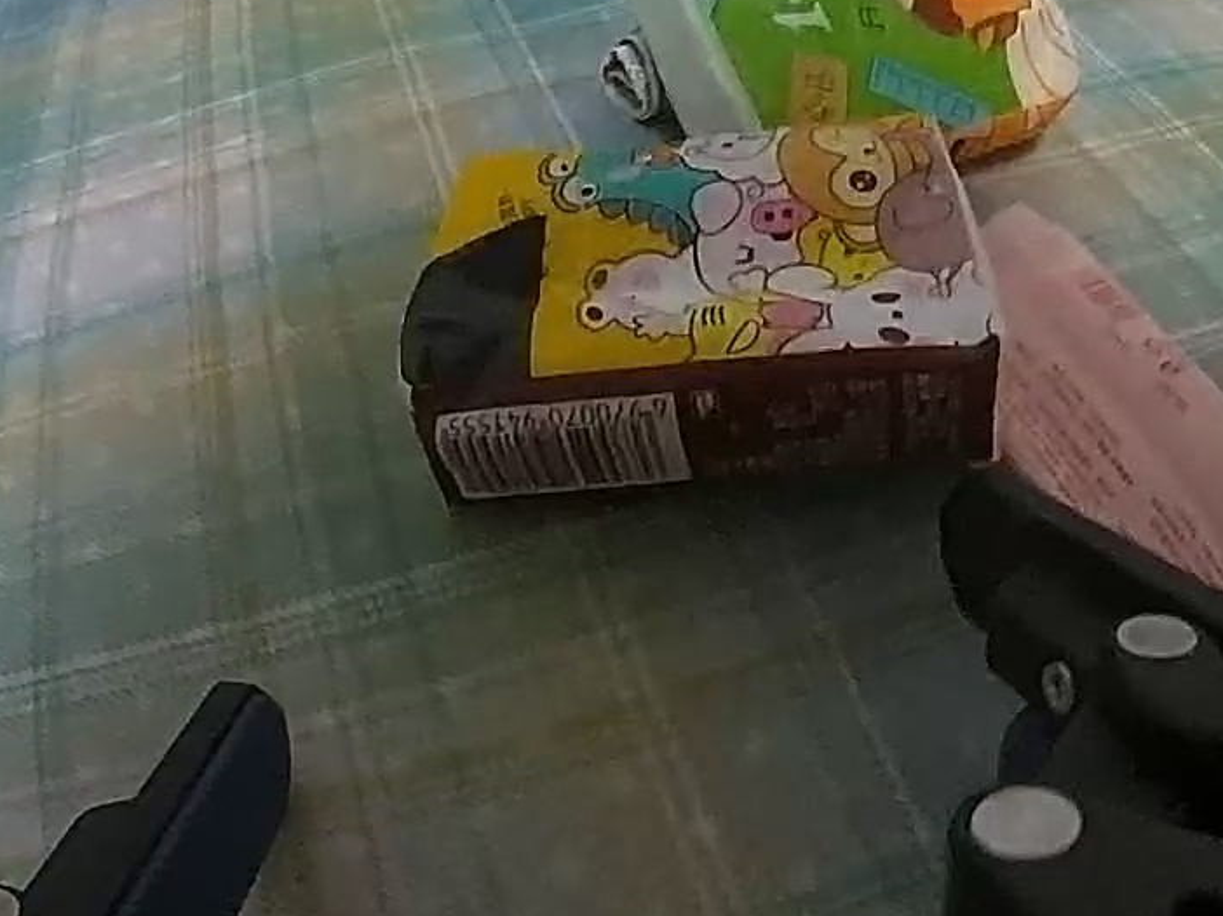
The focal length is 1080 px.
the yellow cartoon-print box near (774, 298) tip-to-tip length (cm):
7.3
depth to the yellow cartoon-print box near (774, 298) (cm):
12.8
